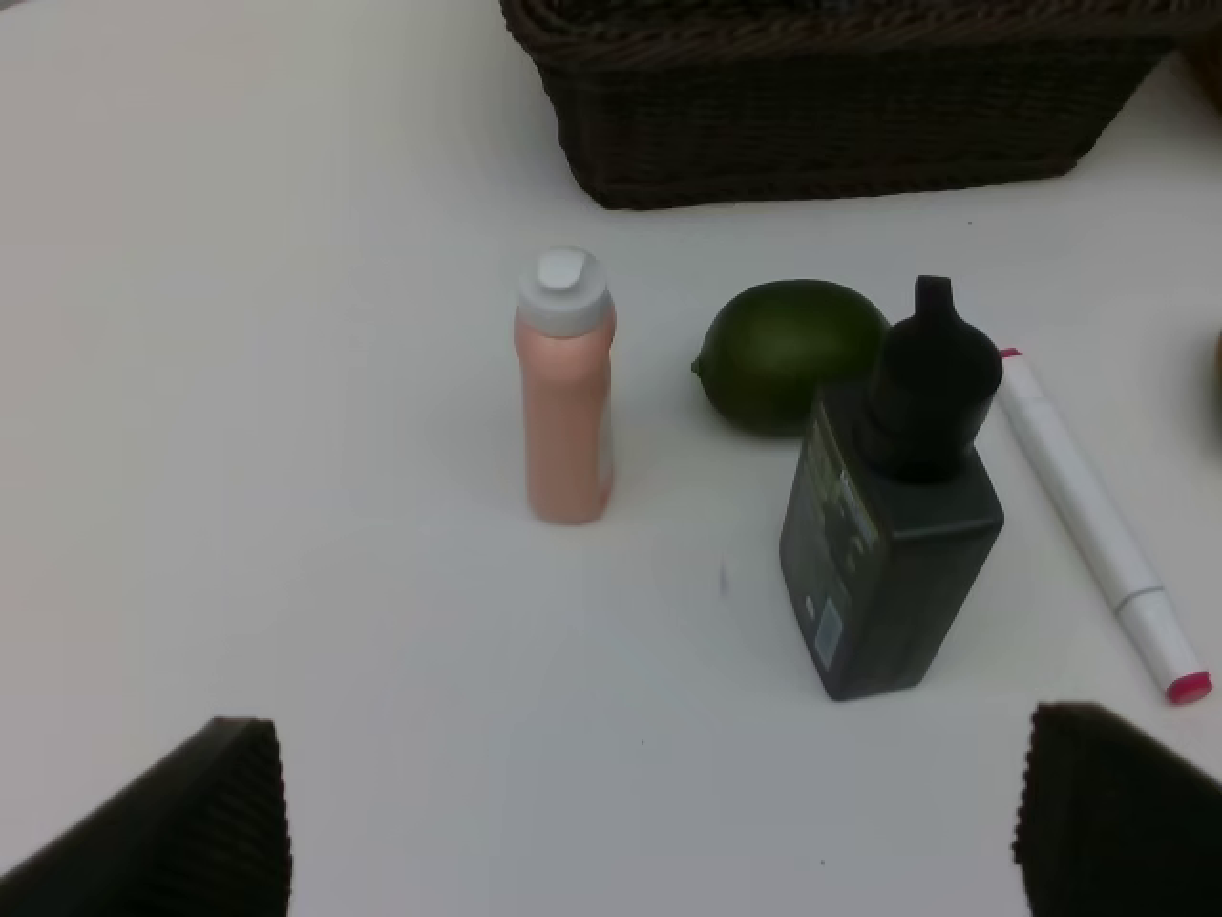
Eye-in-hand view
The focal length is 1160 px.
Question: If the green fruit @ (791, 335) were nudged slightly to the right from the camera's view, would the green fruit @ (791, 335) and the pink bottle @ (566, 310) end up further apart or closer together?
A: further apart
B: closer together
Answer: A

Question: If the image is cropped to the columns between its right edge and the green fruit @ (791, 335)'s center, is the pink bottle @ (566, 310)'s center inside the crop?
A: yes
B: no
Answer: B

